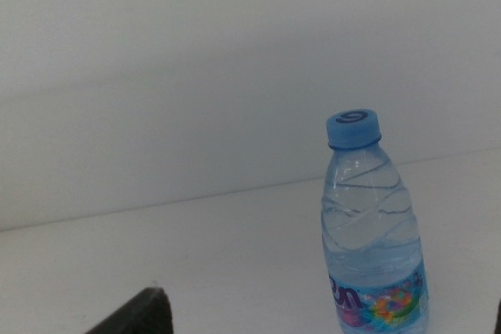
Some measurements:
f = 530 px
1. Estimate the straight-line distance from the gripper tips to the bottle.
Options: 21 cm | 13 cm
21 cm
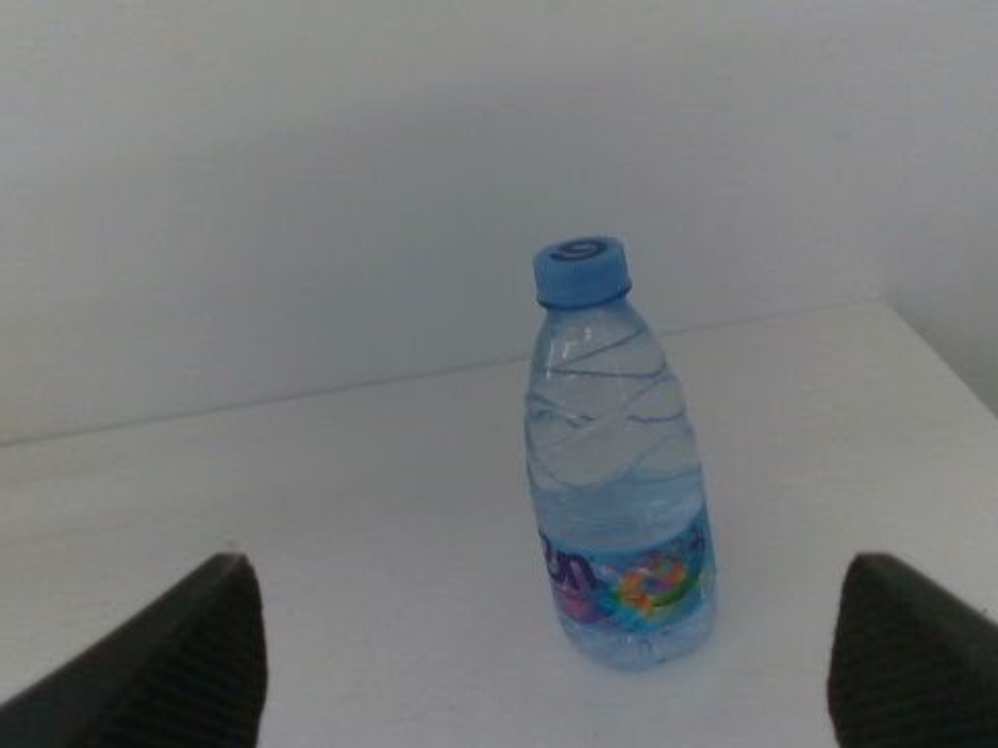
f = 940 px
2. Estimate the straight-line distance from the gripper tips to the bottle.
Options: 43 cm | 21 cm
21 cm
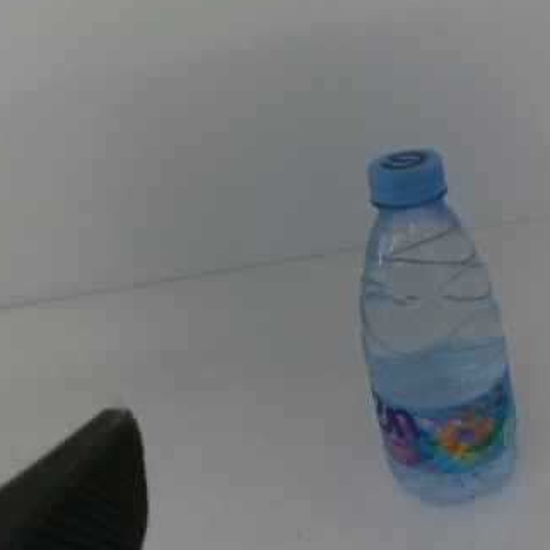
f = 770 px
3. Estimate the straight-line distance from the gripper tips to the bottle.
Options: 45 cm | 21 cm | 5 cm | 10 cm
21 cm
